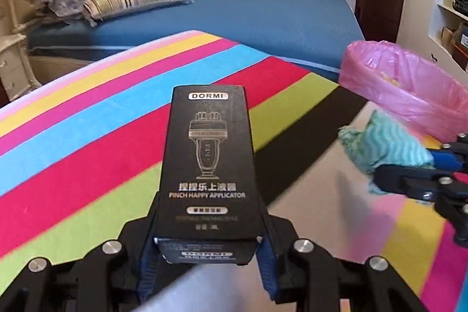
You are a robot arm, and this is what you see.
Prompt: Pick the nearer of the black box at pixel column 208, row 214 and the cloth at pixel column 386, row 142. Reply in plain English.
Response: From the camera's viewpoint, the closer of the black box at pixel column 208, row 214 and the cloth at pixel column 386, row 142 is the black box.

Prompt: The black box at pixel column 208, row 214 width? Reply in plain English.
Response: In reality, the black box at pixel column 208, row 214 is 3.6 cm wide.

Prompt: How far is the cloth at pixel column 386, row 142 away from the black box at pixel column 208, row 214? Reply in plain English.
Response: In the real scene, the cloth at pixel column 386, row 142 and the black box at pixel column 208, row 214 are separated by 11.0 cm, point to point.

